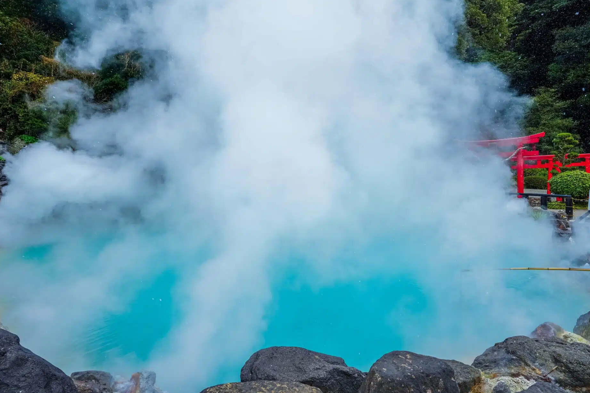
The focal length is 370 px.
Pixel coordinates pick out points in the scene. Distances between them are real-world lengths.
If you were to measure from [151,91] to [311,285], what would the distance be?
199 inches

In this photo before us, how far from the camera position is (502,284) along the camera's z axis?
443cm

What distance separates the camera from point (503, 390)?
1.94m

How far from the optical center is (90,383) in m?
2.34

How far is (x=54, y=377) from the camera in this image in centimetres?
142

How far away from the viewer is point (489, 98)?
48.7 feet

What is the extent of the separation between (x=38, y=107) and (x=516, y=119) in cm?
1843

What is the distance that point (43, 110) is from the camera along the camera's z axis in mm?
11245

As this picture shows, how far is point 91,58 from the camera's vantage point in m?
12.9

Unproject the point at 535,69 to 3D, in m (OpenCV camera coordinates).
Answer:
(11.33, -5.97, 17.31)

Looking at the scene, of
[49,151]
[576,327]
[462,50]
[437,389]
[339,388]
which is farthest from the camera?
[462,50]

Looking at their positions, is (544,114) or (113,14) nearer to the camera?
(113,14)

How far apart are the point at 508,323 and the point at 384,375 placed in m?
2.76

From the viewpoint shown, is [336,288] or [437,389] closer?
[437,389]

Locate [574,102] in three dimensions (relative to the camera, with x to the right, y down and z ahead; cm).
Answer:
(1231, -411, 1621)

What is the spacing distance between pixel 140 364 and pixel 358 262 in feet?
8.23

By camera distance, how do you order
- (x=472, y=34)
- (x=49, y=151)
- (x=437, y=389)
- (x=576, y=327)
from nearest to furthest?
1. (x=437, y=389)
2. (x=576, y=327)
3. (x=49, y=151)
4. (x=472, y=34)

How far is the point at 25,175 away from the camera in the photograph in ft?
22.4

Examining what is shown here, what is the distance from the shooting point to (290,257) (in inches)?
169

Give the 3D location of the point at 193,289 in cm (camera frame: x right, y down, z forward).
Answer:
(-108, 99, 392)

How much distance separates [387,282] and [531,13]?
18.3 m

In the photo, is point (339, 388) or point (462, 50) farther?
point (462, 50)

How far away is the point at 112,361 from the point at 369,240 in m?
3.13
